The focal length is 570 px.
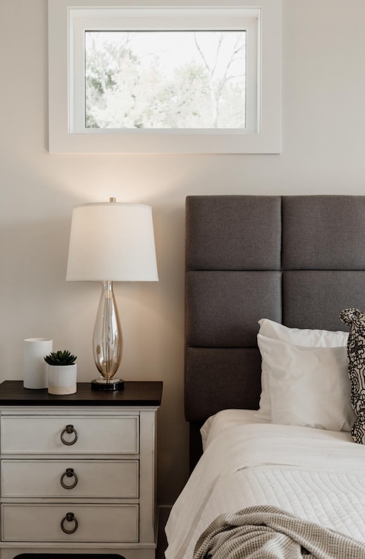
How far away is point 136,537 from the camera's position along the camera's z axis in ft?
7.22

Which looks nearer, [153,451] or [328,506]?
[328,506]

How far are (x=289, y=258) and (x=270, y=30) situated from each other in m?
1.04

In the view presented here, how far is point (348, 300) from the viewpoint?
7.86 ft

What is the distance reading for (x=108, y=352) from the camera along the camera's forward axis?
2.36 metres

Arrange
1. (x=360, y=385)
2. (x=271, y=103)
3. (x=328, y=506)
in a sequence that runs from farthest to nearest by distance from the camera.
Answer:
1. (x=271, y=103)
2. (x=360, y=385)
3. (x=328, y=506)

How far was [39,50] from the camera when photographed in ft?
8.48

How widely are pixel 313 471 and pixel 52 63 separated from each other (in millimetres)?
2030

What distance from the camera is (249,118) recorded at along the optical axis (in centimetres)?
269

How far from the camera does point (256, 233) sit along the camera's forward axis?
2.40 meters

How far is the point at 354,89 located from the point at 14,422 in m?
2.04

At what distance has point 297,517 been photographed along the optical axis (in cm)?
124

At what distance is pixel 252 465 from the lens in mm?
1658

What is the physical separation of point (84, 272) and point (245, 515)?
1202 mm

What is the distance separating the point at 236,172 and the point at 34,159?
3.02 ft

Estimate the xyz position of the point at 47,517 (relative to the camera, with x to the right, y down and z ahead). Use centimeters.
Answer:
(-52, 92, 221)

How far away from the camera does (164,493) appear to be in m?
2.62

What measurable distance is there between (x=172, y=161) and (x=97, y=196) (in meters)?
0.38

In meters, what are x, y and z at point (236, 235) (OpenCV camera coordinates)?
(0.22, -0.19, 2.40)

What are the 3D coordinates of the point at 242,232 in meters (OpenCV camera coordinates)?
(0.25, -0.20, 2.40)

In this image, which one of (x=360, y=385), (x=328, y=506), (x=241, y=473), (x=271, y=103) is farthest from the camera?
(x=271, y=103)

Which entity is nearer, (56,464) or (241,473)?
(241,473)

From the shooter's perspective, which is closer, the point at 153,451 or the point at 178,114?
the point at 153,451
